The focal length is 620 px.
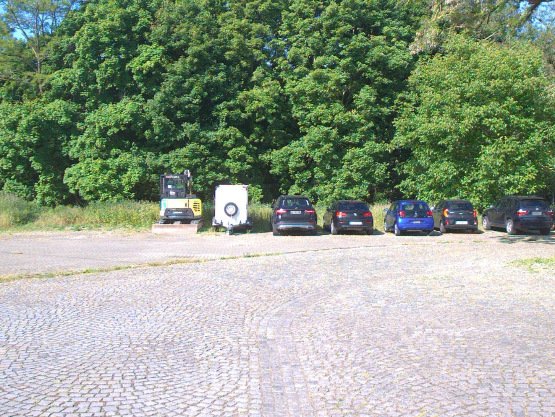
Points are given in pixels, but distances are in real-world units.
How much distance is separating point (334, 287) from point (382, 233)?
16380mm

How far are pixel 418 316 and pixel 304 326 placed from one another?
1.48m

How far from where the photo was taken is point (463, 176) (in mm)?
36614

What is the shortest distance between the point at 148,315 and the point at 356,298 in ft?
10.6

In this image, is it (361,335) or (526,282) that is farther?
(526,282)

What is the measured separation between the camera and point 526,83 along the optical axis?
106ft

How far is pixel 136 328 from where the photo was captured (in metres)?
7.48

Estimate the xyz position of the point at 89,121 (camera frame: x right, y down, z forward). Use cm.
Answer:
(-1150, -503, 3760)

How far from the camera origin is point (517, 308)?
810cm

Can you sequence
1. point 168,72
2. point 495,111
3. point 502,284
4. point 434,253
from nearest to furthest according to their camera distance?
point 502,284
point 434,253
point 495,111
point 168,72

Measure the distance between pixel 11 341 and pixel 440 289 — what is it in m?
6.59

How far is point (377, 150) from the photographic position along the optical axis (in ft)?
125

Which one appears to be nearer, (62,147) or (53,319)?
(53,319)

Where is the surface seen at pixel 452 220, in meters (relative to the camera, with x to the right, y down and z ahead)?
(7.80, 0.49, 27.51)

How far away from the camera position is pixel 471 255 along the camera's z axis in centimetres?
1732

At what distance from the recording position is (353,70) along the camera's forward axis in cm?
3985

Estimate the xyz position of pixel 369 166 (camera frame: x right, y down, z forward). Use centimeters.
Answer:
(572, -249, 3845)

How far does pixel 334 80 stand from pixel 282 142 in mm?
5218

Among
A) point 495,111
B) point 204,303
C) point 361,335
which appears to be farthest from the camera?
point 495,111

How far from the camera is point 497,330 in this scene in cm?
687

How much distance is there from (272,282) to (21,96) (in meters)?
38.4

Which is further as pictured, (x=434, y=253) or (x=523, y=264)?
(x=434, y=253)

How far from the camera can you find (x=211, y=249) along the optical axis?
66.0ft
